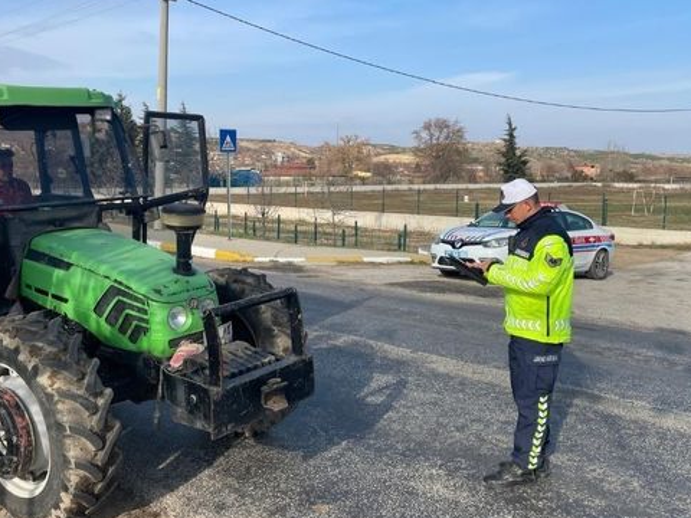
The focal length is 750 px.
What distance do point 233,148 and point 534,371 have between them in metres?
15.7

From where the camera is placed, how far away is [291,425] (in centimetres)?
555

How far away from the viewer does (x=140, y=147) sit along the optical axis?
5.42 meters

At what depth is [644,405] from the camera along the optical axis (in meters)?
6.39

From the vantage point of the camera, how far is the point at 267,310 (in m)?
4.92

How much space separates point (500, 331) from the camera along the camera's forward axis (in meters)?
9.24

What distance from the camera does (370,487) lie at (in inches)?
179

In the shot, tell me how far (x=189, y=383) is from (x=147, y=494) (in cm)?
91

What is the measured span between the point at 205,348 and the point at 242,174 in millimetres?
70138

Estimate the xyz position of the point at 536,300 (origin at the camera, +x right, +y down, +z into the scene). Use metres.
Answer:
(1.14, 0.25, 4.54)

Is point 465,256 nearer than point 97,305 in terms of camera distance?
No

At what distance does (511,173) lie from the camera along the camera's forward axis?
62.4 m

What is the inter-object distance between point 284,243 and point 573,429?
16143 millimetres

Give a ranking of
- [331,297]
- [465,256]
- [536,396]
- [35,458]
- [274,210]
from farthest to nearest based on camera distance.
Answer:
[274,210], [465,256], [331,297], [536,396], [35,458]

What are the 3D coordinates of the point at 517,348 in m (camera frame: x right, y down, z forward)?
(1.06, 0.56, 4.68)

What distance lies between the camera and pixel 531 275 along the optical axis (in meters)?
4.46

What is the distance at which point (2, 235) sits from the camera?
15.4ft

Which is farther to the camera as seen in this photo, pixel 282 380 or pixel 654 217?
pixel 654 217

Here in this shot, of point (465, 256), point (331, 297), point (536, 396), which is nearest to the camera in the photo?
point (536, 396)

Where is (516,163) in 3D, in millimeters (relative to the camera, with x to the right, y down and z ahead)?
(14262, -8023, 63352)

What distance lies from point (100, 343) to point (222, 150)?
50.2 ft

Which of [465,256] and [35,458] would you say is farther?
[465,256]

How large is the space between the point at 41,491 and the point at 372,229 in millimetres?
26466
